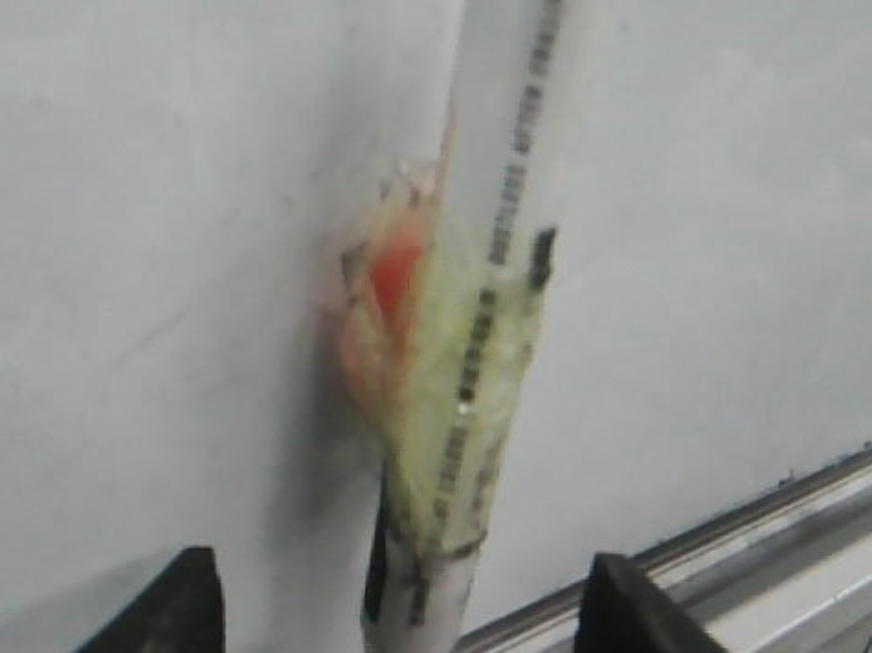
closest to end effector among the whiteboard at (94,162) and the white marker pen = white marker pen
